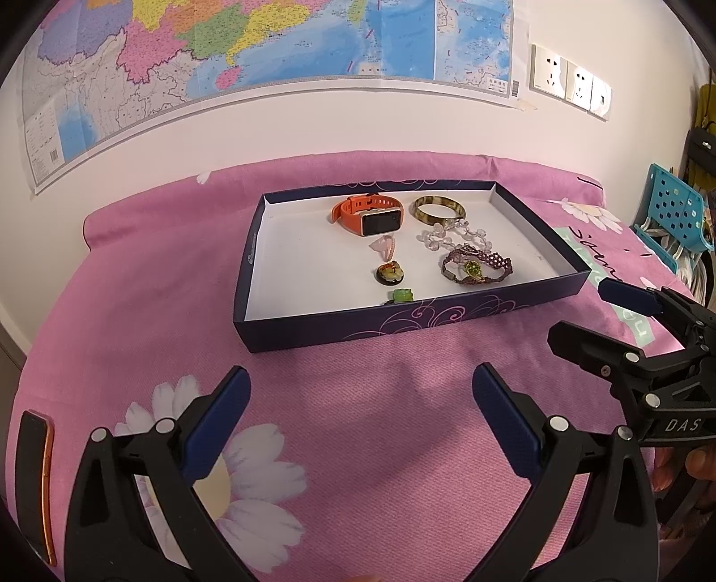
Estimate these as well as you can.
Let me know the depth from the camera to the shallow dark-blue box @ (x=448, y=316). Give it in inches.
The camera is 7.2 in from the shallow dark-blue box @ (x=448, y=316).

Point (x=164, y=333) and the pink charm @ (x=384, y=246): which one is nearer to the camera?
That would be point (x=164, y=333).

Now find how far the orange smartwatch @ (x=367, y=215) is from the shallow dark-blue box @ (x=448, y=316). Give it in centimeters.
approx 12.3 cm

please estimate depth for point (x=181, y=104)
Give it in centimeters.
Approximately 25.2 cm.

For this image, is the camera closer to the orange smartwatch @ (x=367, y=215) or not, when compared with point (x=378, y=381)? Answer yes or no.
No

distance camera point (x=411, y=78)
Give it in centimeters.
29.0 cm.

